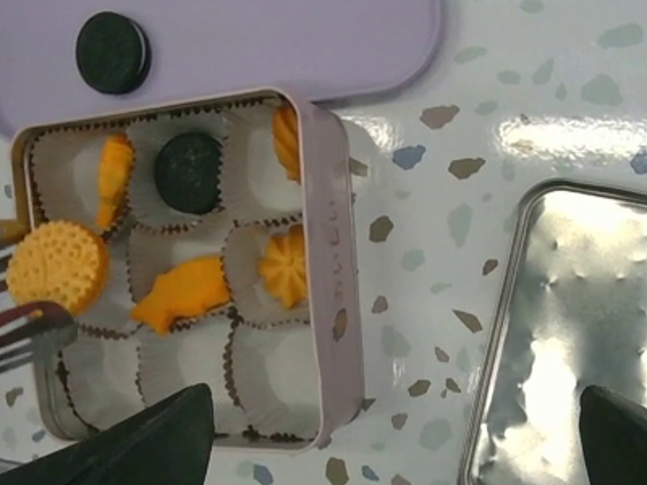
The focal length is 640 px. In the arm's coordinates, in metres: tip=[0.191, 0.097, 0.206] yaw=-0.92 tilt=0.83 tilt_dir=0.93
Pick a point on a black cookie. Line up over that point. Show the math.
Black cookie: pixel (188, 162)
Spot straight below the gripper: (506, 329)
Gap right in the image ≈ -0.178 m
Gap up in the image ≈ 0.093 m
Image right, in the arm's axes = (cos(yaw), sin(yaw)) = (cos(-0.92), sin(-0.92)) = (0.606, -0.796)
Image up, in the arm's axes = (-sin(yaw), cos(yaw)) = (0.796, 0.606)
Move = gap right × image right + gap up × image up = -0.178 × (0.606, -0.796) + 0.093 × (0.796, 0.606) = (-0.034, 0.198) m
Target = tip + move = (0.191, 0.097) + (-0.034, 0.198) = (0.157, 0.295) m
Length of the move = √((-0.034)² + 0.198²) = 0.201 m
Lined up before moving (within 0.02 m)? 0.201 ≥ 0.02, so no
